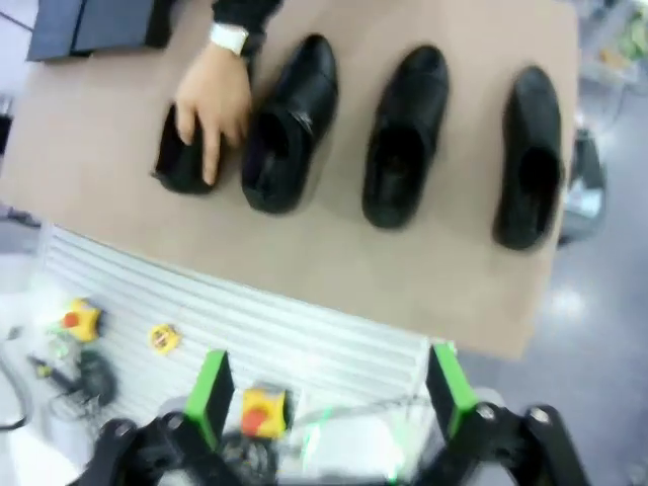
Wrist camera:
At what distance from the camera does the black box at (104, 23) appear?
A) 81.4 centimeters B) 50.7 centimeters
B) 50.7 centimeters
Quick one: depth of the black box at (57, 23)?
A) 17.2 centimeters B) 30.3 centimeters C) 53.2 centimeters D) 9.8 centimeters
C) 53.2 centimeters
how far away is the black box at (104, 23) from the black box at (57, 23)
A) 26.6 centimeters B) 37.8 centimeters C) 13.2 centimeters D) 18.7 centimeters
D) 18.7 centimeters
